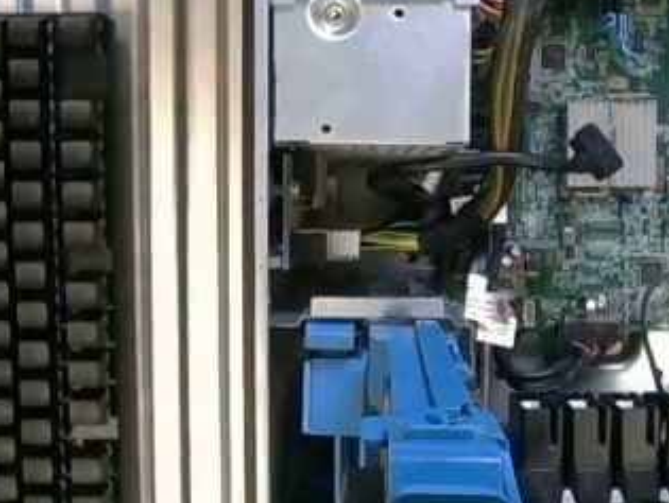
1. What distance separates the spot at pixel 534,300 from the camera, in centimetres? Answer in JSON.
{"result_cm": 41.8}
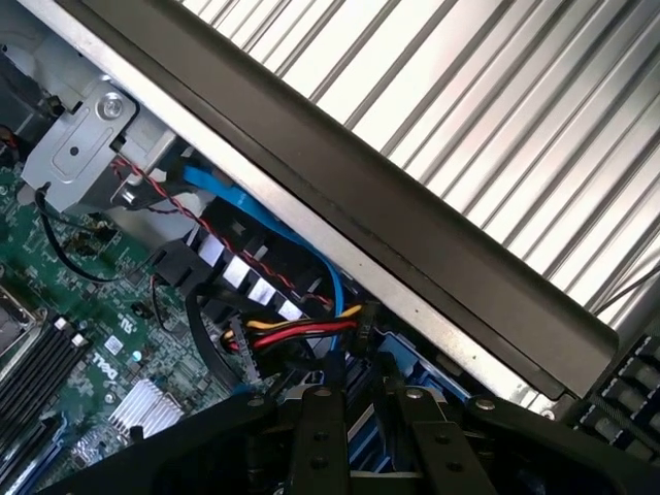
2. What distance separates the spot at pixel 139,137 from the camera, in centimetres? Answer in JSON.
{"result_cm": 25.7}
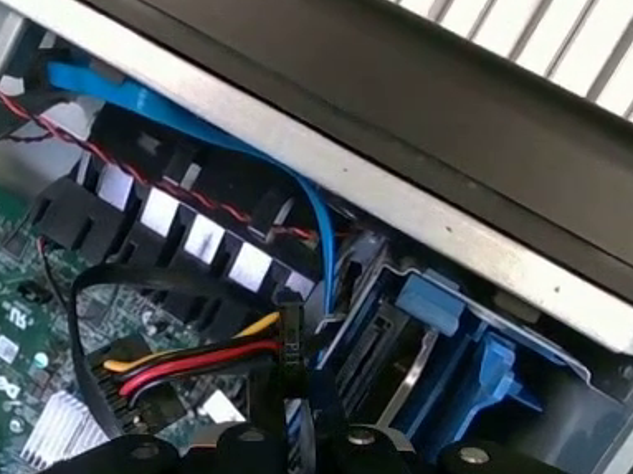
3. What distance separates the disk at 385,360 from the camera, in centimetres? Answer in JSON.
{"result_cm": 18.3}
